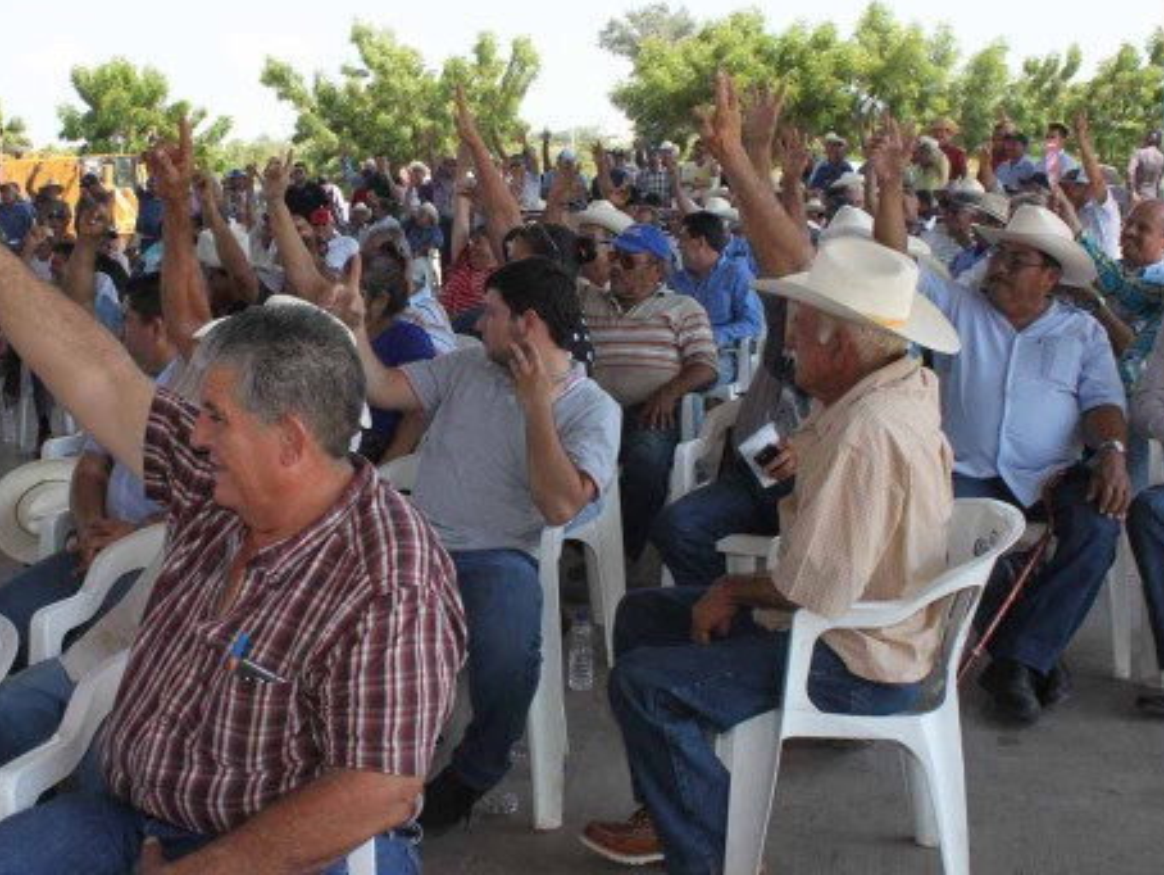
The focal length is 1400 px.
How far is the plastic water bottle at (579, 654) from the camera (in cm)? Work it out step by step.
Edge pixels: (581, 616), (580, 692)
True size ≈ 21.3 cm
Apparent size = √((581 - 580)² + (692 - 616)²) = 76 px
Depth = focal length × true size / apparent size = 1400 × 21.3 / 76 = 392.4 cm
